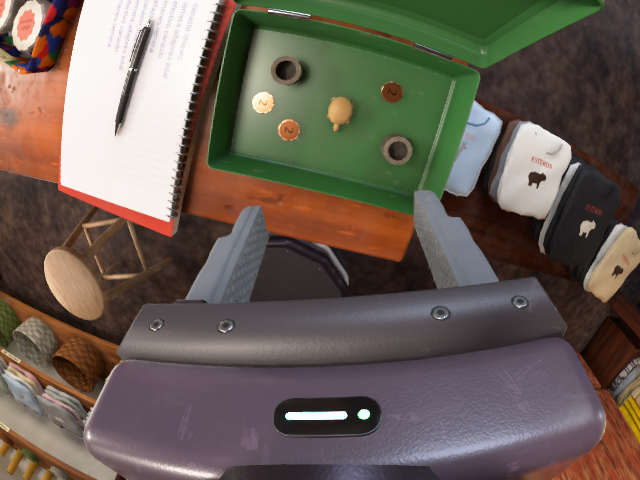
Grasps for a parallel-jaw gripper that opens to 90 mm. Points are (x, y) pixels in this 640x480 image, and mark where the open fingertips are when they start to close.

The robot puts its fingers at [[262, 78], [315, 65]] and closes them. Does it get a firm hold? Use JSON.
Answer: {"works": true}

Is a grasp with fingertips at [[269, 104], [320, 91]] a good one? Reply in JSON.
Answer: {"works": false, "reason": "misses"}

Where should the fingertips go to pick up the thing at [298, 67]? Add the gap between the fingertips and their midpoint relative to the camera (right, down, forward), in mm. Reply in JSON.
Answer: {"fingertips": [[279, 92], [298, 49]], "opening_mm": 52, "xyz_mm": [-34, -181, 314]}

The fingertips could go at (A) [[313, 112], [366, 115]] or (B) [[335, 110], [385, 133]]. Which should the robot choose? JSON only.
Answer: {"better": "A", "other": "finger_hits_object"}

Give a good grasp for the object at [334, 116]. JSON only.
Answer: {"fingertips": [[318, 110], [360, 117]]}

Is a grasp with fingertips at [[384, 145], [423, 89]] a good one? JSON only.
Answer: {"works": false, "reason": "finger_hits_object"}

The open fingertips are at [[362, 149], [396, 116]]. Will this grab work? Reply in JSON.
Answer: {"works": false, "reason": "slips"}

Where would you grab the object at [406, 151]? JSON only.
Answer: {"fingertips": [[378, 164], [411, 131]]}

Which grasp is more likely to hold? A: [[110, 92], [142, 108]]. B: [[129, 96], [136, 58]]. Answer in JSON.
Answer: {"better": "A", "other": "too_narrow"}

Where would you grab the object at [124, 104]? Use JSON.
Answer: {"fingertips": [[122, 76], [142, 83]]}

